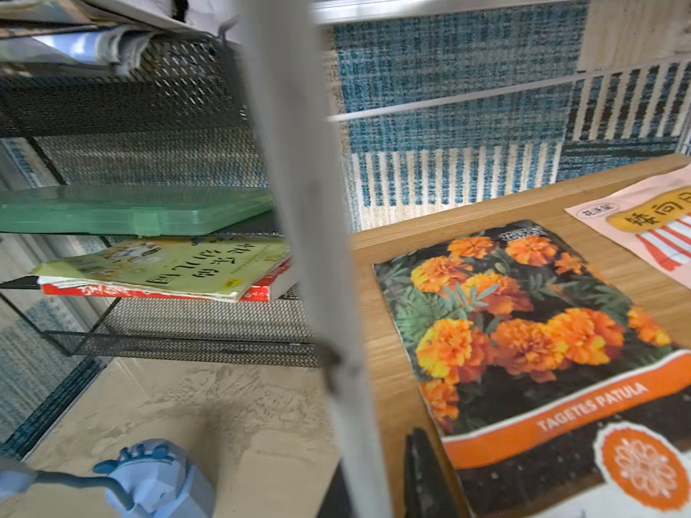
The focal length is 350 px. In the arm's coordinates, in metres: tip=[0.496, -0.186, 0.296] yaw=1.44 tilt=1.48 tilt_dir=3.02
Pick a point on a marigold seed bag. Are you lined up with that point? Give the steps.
Marigold seed bag: pixel (527, 335)
Spot straight below the gripper: (389, 446)
Error right in the image ≈ 0.057 m
Error up in the image ≈ 0.052 m
Image right, in the arm's axes = (cos(yaw), sin(yaw)) = (cos(1.44), sin(1.44)) = (0.130, 0.991)
Image up, in the arm's axes = (-sin(yaw), cos(yaw)) = (-0.991, 0.130)
Move = error right × image right + error up × image up = 0.057 × (0.130, 0.991) + 0.052 × (-0.991, 0.130) = (-0.044, 0.063) m
Goal = tip + move = (0.496, -0.186) + (-0.044, 0.063) = (0.452, -0.123) m
Length of the move = √((-0.044)² + 0.063²) = 0.077 m
Lined up (within 0.02 m)? 0.077 ≥ 0.02, so no
